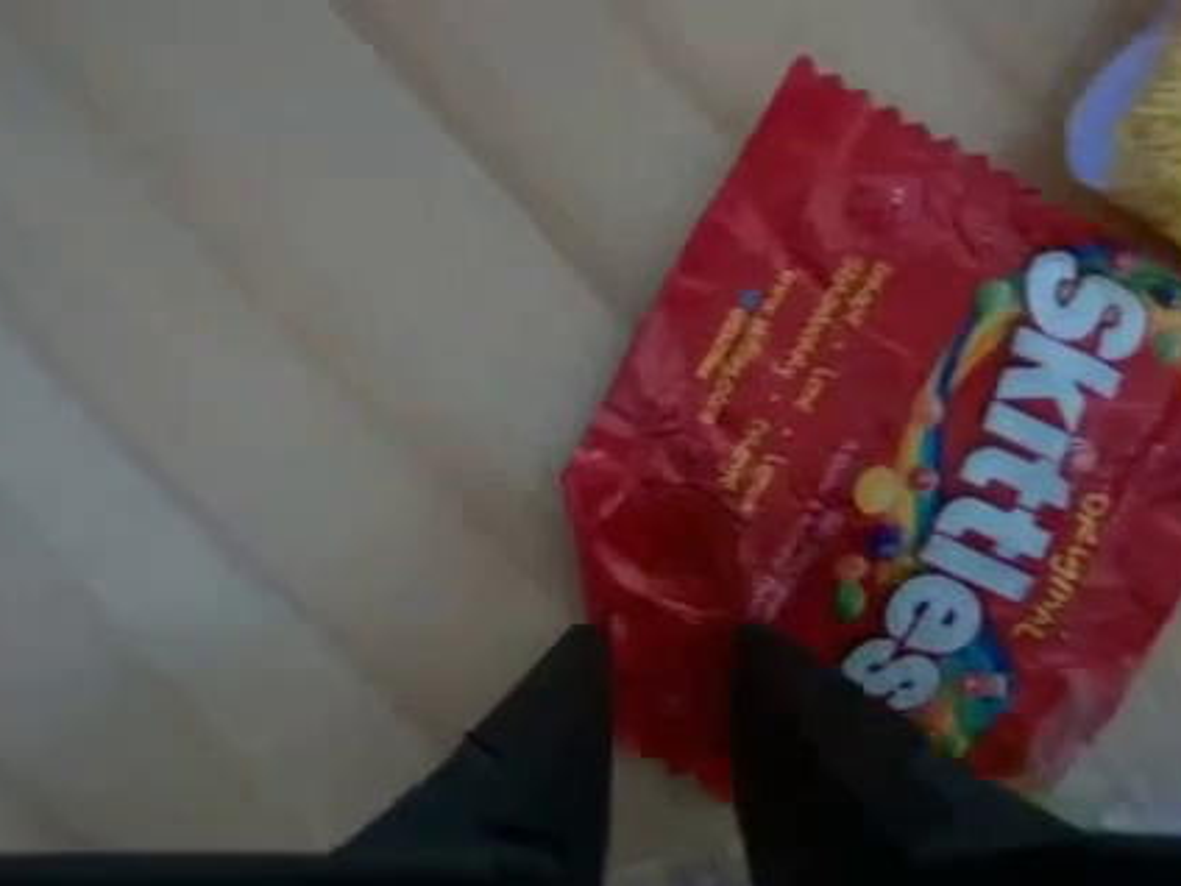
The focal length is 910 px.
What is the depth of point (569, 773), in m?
0.07
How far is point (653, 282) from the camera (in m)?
0.11
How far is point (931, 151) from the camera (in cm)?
10.8
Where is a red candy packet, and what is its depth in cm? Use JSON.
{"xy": [945, 419], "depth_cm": 10.6}
